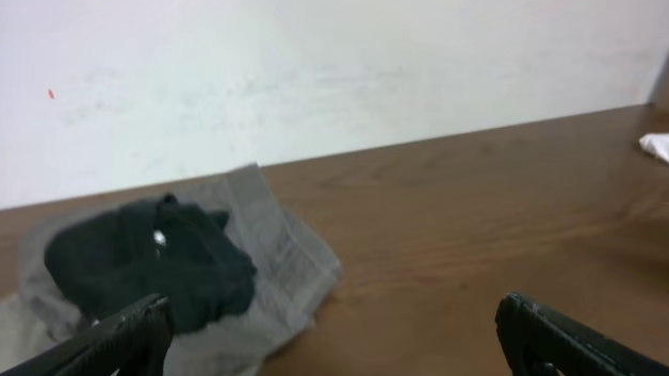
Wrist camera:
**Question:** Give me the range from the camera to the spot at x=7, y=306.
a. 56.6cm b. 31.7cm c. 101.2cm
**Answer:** b

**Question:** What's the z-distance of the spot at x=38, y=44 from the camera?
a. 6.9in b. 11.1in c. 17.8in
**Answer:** c

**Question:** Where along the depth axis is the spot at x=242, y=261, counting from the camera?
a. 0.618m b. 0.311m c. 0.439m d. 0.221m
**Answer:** b

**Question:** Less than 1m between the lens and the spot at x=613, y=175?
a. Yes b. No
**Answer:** a

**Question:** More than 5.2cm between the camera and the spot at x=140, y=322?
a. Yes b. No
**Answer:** a

